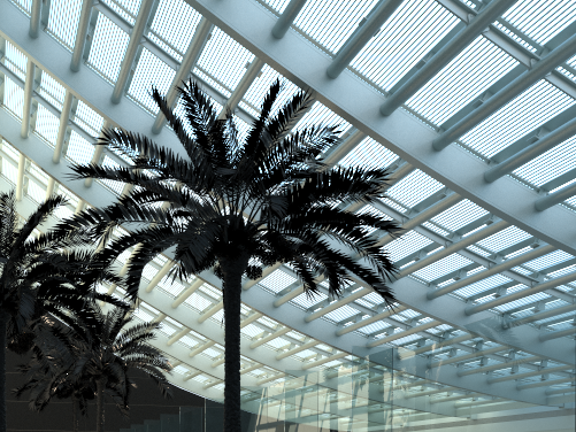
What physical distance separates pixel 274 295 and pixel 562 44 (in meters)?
15.9

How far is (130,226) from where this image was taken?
1052 inches

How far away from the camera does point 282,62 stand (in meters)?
15.5

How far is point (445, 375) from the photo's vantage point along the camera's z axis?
34.1 feet

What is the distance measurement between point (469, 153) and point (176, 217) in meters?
4.88

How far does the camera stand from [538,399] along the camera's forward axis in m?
8.55

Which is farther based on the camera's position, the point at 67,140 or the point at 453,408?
the point at 67,140

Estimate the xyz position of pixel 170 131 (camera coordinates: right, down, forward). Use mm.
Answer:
(-2355, -1626, 21199)

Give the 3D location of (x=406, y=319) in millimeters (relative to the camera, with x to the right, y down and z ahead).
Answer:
(2997, 2580, 25476)

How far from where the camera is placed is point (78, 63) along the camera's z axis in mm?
20565

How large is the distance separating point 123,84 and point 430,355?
11.0 metres

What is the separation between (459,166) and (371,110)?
1.59 m

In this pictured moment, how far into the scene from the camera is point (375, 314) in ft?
81.7

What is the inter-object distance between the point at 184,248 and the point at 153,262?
16865mm

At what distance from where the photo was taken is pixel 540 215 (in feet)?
53.0

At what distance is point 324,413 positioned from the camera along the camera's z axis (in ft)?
46.2

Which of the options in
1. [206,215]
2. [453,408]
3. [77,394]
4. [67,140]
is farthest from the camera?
[77,394]

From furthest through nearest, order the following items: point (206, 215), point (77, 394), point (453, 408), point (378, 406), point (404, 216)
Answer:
point (77, 394) > point (404, 216) > point (206, 215) > point (378, 406) > point (453, 408)

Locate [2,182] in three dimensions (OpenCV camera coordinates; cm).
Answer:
(-878, -97, 3215)

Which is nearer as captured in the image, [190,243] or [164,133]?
[190,243]

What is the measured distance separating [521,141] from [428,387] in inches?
226

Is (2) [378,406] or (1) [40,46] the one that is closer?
(2) [378,406]

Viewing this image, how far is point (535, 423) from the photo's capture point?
28.1 ft
